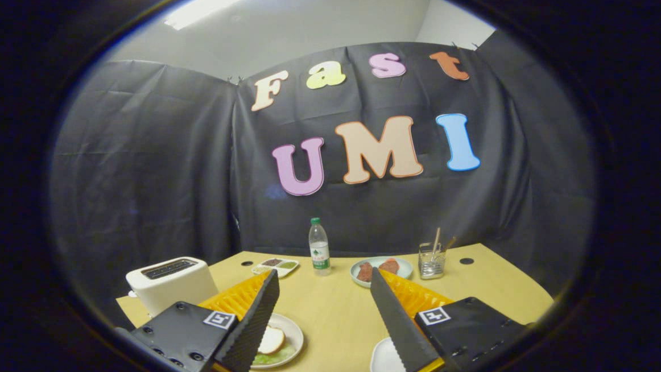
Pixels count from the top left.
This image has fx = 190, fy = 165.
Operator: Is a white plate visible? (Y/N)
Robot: Y
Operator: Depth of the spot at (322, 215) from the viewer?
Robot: 96.4 cm
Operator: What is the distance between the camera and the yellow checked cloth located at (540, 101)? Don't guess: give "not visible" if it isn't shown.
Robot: not visible
